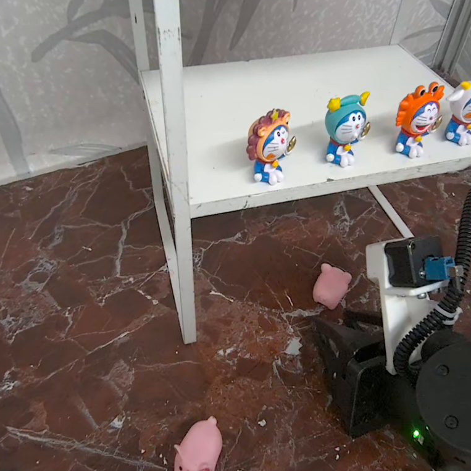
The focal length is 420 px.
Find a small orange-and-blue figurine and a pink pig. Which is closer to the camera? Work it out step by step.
Small orange-and-blue figurine: pixel (271, 139), depth: about 27.7 cm
Pink pig: pixel (197, 452), depth: about 31.7 cm
Comparison: 27.7 < 31.7
Closer to the camera: small orange-and-blue figurine
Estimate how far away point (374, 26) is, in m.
0.739
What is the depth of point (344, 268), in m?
0.473
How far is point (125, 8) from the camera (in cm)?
53.5
